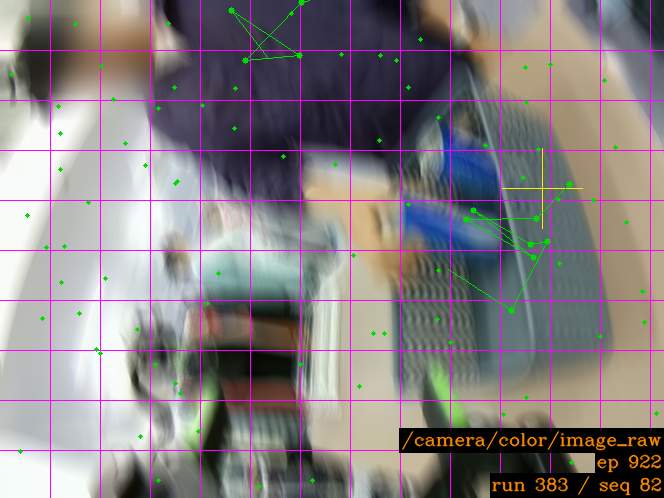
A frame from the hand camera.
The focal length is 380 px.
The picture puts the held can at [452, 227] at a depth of 45.9cm.
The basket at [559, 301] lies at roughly 29.8cm from the camera.
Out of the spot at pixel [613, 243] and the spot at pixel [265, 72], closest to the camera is the spot at pixel [613, 243].
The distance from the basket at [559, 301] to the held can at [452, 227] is 18.7cm.
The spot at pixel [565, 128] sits 42.3cm from the camera.
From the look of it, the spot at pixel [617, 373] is 28.4cm from the camera.
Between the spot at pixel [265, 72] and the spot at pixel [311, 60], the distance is 8.5cm.
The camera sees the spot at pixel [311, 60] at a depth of 58.6cm.
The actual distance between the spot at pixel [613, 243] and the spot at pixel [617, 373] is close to 13.8cm.
